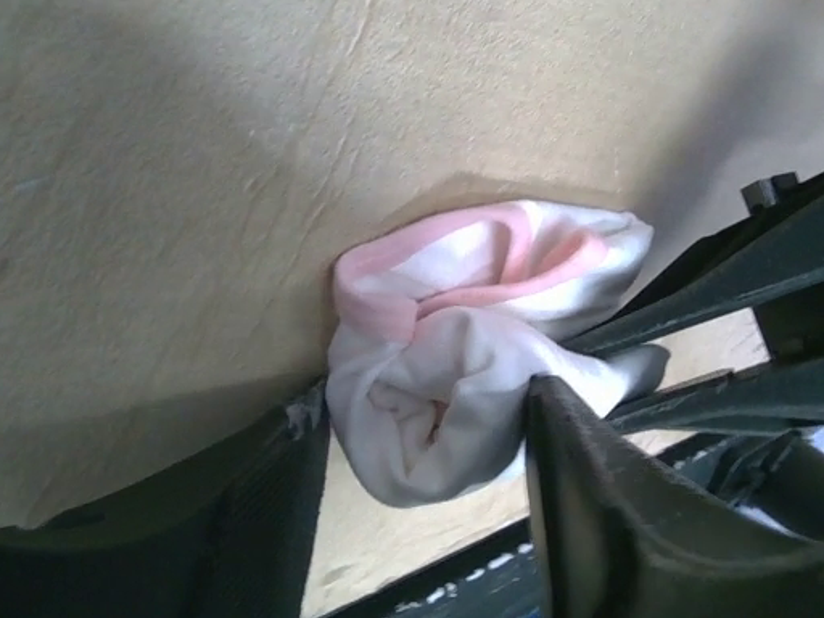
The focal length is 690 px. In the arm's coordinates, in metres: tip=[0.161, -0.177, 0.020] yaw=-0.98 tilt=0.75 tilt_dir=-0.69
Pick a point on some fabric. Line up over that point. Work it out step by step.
Fabric: at (464, 292)
Spot straight below the gripper: (440, 390)
Gap right in the image ≈ 0.011 m
Gap up in the image ≈ 0.018 m
Image right, in the arm's axes = (cos(yaw), sin(yaw)) = (cos(-0.98), sin(-0.98)) = (0.557, -0.830)
Image up, in the arm's axes = (-sin(yaw), cos(yaw)) = (0.830, 0.557)
Move = gap right × image right + gap up × image up = 0.011 × (0.557, -0.830) + 0.018 × (0.830, 0.557) = (0.021, 0.001) m
Target = tip + move = (0.161, -0.177) + (0.021, 0.001) = (0.182, -0.176) m
Length of the move = √(0.021² + 0.001²) = 0.021 m
Lined up before the move (within 0.02 m)? 0.021 ≥ 0.02, so no
